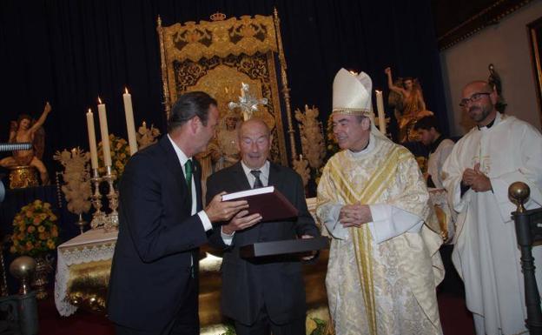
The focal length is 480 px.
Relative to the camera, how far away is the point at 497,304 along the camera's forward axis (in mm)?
3451

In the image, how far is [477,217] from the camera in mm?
3549

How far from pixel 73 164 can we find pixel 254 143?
406 centimetres

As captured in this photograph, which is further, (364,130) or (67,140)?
(67,140)

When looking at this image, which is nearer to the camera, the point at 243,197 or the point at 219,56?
the point at 243,197

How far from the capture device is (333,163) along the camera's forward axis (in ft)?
9.79

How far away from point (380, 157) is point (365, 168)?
11 cm

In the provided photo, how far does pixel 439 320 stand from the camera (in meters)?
2.62

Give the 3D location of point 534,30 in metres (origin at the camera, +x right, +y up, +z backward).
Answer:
(3.77, 1.95, -6.87)

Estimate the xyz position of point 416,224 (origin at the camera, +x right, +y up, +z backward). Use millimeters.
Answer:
(803, -317, -2654)

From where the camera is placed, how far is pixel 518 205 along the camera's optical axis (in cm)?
219

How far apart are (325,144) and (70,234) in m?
4.38

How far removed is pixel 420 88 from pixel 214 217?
794 centimetres

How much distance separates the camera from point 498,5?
7543 millimetres

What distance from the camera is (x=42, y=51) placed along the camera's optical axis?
8977mm

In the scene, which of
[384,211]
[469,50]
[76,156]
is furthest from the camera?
[469,50]

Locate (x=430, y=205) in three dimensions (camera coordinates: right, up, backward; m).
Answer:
(0.89, -0.21, -2.69)

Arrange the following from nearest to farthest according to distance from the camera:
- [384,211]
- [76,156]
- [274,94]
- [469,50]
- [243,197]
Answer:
[243,197], [384,211], [76,156], [274,94], [469,50]

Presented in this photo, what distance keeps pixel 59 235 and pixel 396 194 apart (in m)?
6.31

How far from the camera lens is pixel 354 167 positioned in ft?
9.33

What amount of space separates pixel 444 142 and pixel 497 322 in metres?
2.91

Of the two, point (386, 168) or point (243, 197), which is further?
point (386, 168)

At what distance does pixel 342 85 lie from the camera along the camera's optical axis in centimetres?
287
